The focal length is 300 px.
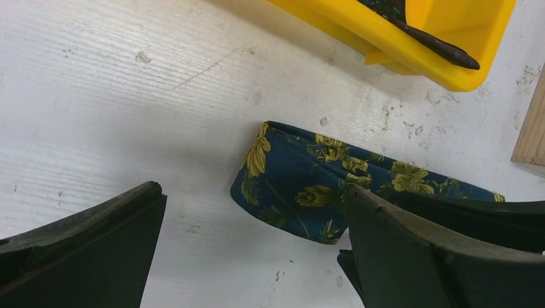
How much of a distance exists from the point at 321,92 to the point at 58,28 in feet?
0.576

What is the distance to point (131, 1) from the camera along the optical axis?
17.9 centimetres

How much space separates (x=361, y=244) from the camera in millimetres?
123

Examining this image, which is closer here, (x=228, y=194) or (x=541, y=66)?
(x=228, y=194)

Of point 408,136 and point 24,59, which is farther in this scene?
point 408,136

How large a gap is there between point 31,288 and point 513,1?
11.45 inches

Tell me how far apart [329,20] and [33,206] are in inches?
8.85

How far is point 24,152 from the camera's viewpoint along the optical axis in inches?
6.73

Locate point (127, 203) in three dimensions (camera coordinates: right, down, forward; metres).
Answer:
(-0.054, 0.018, 0.110)

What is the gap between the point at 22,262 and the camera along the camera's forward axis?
2.43 inches

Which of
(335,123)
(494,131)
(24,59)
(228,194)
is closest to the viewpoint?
(24,59)

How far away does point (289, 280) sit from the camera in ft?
0.831

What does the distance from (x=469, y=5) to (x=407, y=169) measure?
0.134m

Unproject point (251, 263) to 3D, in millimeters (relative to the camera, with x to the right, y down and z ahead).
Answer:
(-16, 86, 238)

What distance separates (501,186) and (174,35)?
1.184 ft

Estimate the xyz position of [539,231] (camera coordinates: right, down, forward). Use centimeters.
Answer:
(16.7, 4.8, 19.3)

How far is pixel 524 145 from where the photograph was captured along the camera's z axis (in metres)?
0.324

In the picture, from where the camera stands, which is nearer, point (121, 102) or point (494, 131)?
point (121, 102)

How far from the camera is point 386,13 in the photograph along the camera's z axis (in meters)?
0.229

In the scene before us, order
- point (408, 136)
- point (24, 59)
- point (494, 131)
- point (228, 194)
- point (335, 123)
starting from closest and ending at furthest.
point (24, 59)
point (228, 194)
point (335, 123)
point (408, 136)
point (494, 131)

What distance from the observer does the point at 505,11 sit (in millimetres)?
207

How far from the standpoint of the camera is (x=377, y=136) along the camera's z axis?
0.860 ft
